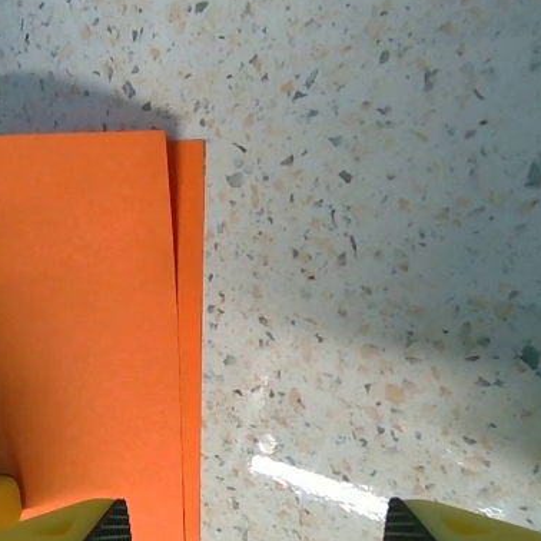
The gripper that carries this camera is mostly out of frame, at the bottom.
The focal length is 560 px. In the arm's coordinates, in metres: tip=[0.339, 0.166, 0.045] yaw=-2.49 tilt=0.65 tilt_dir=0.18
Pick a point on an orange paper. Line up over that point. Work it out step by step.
Orange paper: at (52, 245)
Where the gripper would land: (352, 450)
Gap right in the picture ≈ -0.081 m
Gap up in the picture ≈ 0.043 m
Picture right, in the arm's axes = (cos(yaw), sin(yaw)) = (cos(-2.49), sin(-2.49)) = (-0.795, -0.606)
Picture up, in the arm's axes = (-sin(yaw), cos(yaw)) = (0.606, -0.795)
Move = gap right · picture right + gap up · picture up = -0.081 · (-0.795, -0.606) + 0.043 · (0.606, -0.795) = (0.090, 0.015) m
New position = tip + move = (0.339, 0.166) + (0.090, 0.015) = (0.429, 0.181) m
Length of the move = √(0.090² + 0.015²) = 0.091 m
Lined up to begin with (within 0.02 m)? 0.091 ≥ 0.02, so no
